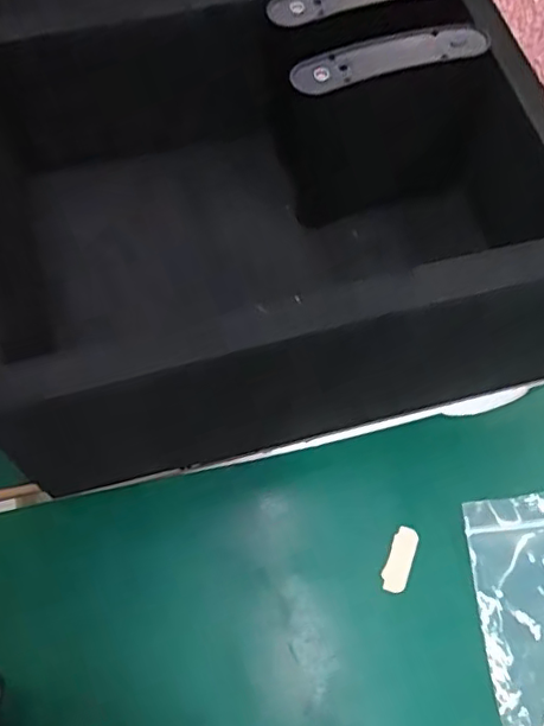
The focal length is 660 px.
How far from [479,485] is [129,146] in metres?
0.367

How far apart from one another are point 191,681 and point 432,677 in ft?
0.469

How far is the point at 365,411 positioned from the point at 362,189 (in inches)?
6.80

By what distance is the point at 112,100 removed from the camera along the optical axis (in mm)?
521

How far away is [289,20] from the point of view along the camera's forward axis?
475 millimetres

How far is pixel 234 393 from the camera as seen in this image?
376 mm

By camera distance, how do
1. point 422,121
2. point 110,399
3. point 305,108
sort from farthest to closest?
point 305,108 → point 422,121 → point 110,399

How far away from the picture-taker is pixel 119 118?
0.530 m

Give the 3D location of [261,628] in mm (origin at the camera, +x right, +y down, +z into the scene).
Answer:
(-7, 163, 379)

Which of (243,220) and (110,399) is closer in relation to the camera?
(110,399)

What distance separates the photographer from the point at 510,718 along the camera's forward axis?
0.336 m

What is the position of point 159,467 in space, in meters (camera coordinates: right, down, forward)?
(-0.073, 0.072, 0.430)

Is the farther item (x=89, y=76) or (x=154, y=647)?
(x=89, y=76)

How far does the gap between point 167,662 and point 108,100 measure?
1.271ft

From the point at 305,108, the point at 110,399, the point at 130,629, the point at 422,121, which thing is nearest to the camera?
the point at 110,399

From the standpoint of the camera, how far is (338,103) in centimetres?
52.1

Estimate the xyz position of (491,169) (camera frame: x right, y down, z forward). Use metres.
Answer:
(0.148, -0.122, 0.470)

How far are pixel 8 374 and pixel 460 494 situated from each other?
0.267 metres

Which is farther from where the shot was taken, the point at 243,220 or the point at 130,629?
the point at 243,220

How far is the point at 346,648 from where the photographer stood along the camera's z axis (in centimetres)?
36.7

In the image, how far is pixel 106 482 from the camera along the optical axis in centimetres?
42.8

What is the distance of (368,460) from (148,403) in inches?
5.84

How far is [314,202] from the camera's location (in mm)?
530
